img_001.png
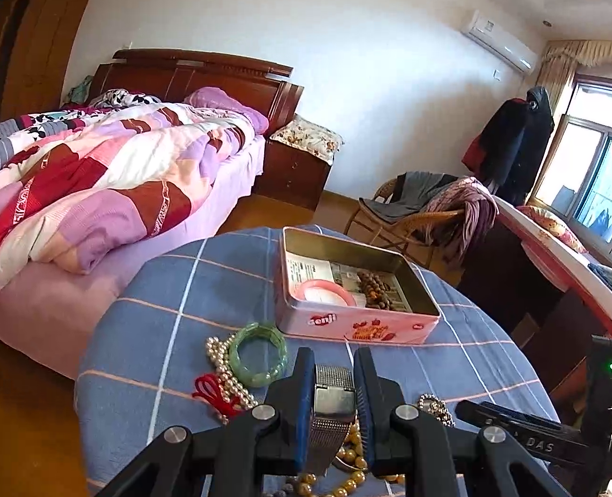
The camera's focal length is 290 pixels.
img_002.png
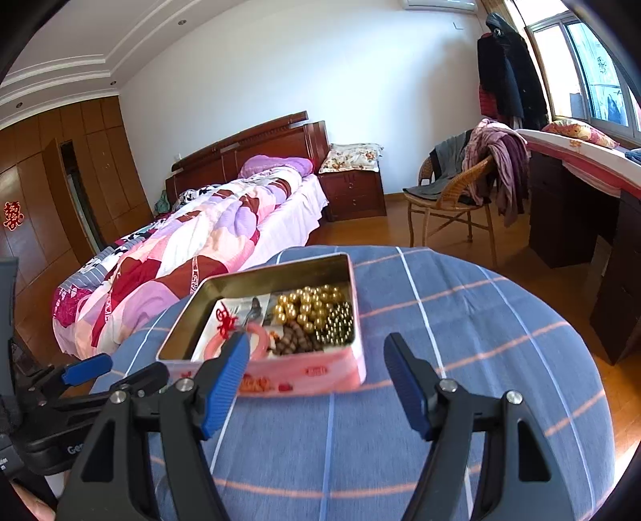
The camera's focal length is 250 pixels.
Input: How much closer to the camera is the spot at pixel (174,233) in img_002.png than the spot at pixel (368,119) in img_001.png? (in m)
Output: 1.48 m
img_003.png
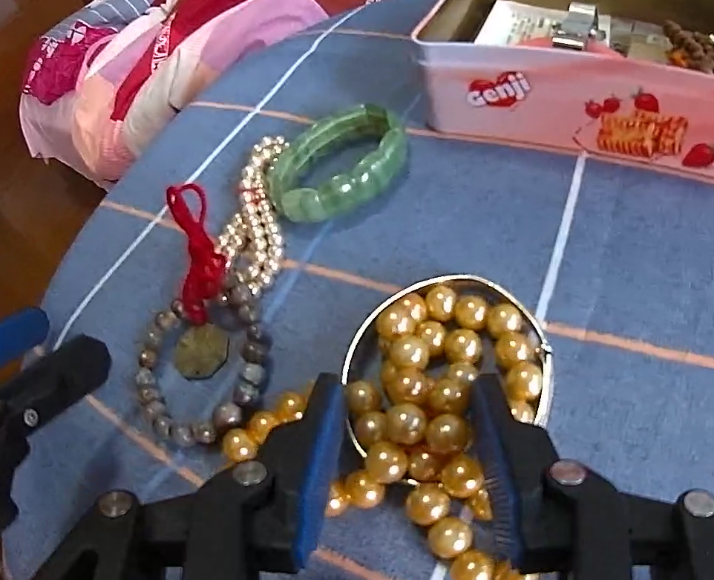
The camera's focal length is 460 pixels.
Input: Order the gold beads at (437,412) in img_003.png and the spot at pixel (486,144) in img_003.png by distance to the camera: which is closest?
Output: the gold beads at (437,412) in img_003.png
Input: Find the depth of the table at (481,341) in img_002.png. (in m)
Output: 0.17 m
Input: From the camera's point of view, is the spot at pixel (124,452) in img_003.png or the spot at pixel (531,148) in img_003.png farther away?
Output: the spot at pixel (531,148) in img_003.png
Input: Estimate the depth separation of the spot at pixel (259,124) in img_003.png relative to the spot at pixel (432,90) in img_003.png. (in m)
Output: 0.06 m
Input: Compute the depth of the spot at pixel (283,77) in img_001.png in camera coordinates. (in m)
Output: 2.11 m
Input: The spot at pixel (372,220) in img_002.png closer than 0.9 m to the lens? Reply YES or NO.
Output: NO
